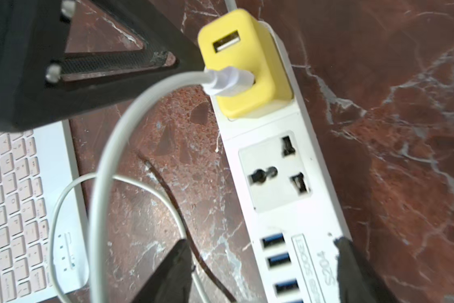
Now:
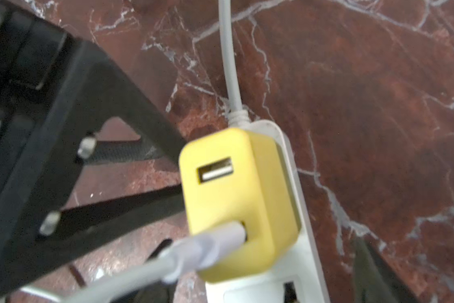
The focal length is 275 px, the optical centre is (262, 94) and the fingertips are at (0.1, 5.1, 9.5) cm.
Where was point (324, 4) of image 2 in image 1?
out of view
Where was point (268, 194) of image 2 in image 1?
[267, 55]
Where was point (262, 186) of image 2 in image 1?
[263, 48]
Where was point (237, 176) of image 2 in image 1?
[243, 42]
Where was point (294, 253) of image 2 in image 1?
[288, 115]
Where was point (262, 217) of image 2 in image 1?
[265, 67]
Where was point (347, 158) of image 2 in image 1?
[332, 49]
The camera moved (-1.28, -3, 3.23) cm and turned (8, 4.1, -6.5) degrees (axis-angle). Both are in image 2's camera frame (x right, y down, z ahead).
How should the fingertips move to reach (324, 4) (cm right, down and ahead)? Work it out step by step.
Match in image 1: out of view, so can't triangulate
Estimated depth ≈ 17.7 cm
Right of the camera ≈ 4.0 cm
Down from the camera ≈ -5.4 cm
From the fingertips = (right, down, depth) − fingertips = (4.0, -5.4, 17.7) − (0.1, 5.1, 9.5) = (3.9, -10.5, 8.2) cm
Is that point where the fingertips would close? no
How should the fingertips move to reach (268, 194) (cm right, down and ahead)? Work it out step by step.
Match in image 1: (267, 55)
Lens distortion: small, but non-square pixels can throw off triangulation
Estimated depth ≈ 8.5 cm
Right of the camera ≈ 0.2 cm
Down from the camera ≈ 2.9 cm
From the fingertips = (right, down, depth) − fingertips = (0.2, 2.9, 8.5) − (0.1, 5.1, 9.5) = (0.1, -2.2, -1.0) cm
Is that point where the fingertips would close? no
